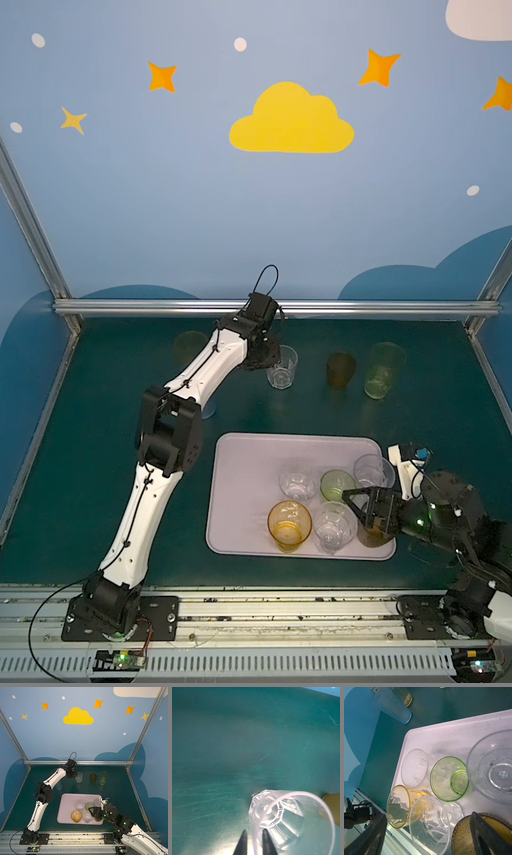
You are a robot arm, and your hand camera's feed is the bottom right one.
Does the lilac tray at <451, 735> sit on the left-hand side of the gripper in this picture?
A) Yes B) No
B) No
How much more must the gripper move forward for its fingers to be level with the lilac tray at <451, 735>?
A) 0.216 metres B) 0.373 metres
A) 0.216 metres
